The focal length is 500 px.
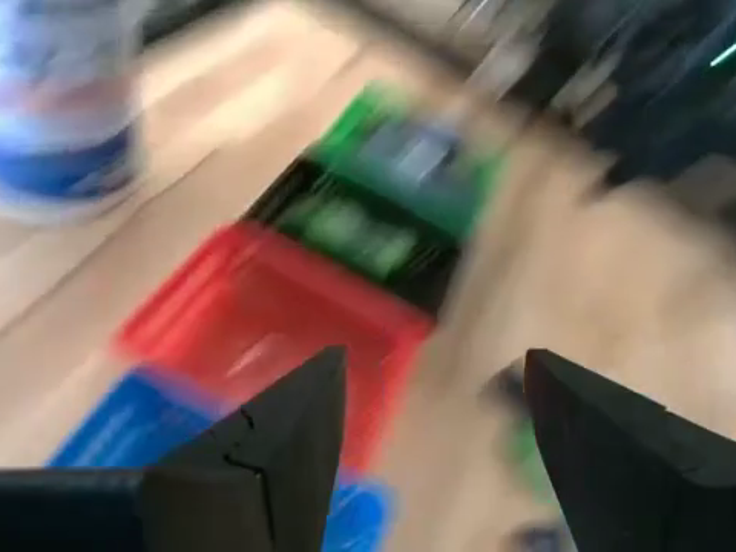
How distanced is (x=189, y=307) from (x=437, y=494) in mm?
214

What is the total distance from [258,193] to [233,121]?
0.304 feet

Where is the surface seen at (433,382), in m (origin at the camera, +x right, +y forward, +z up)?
(0.051, 0.383, -0.083)

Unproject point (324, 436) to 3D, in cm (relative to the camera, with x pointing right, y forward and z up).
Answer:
(-0.7, 8.4, -2.7)

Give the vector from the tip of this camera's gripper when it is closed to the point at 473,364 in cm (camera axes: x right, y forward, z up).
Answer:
(7.1, 29.7, -5.3)

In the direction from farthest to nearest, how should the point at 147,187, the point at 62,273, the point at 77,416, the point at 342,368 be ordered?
the point at 147,187
the point at 62,273
the point at 77,416
the point at 342,368

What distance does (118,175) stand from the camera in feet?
1.10

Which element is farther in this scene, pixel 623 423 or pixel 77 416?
pixel 77 416

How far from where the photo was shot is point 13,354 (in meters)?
0.30

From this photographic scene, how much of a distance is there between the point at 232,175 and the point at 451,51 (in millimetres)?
411

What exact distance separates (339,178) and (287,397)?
365 mm

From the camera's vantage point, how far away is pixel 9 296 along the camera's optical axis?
0.32 meters

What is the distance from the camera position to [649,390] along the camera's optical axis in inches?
17.67

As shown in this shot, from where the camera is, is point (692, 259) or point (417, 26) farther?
point (417, 26)

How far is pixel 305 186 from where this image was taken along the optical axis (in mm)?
426

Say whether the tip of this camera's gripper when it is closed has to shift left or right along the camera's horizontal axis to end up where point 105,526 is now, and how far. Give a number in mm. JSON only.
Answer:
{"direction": "left", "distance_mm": 35}

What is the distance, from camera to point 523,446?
375 millimetres

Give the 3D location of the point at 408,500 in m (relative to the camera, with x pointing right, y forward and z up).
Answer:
(0.027, 0.326, -0.149)

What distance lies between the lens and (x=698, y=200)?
24.89 inches

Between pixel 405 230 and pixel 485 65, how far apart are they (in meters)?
0.38

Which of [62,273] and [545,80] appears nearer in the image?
[62,273]

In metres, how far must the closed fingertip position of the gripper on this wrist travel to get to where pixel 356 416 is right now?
0.24

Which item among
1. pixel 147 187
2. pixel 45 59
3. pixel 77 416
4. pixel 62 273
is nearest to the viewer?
pixel 45 59

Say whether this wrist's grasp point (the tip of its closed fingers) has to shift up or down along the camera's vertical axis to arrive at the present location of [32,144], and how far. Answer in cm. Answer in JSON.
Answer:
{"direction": "up", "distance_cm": 9.1}

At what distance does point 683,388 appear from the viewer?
0.46 meters

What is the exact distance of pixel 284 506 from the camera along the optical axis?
66 millimetres

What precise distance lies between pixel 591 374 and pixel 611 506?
0.075 feet
